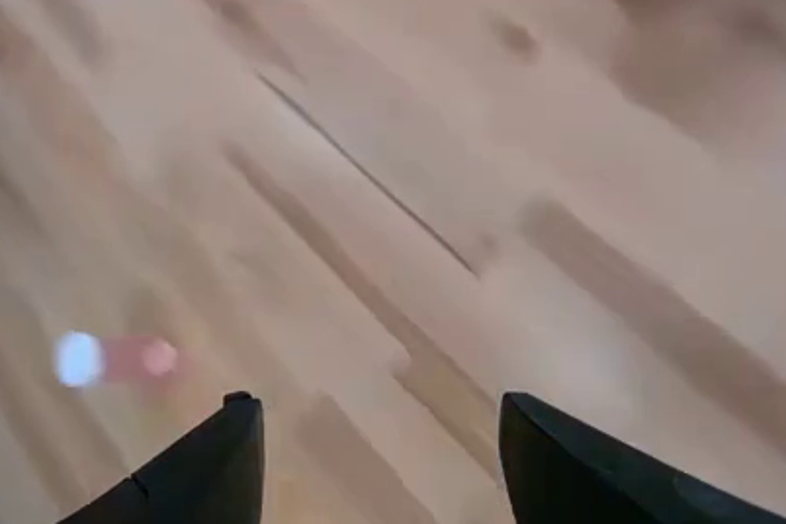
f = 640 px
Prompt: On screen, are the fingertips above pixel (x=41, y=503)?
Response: Yes.

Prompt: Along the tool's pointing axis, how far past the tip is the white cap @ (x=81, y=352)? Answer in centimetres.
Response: 18.6 centimetres.

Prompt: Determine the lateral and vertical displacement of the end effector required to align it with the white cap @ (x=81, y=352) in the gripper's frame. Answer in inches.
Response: Left: 5.3 inches, down: 2.7 inches.

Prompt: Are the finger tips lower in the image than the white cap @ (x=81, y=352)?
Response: Yes.

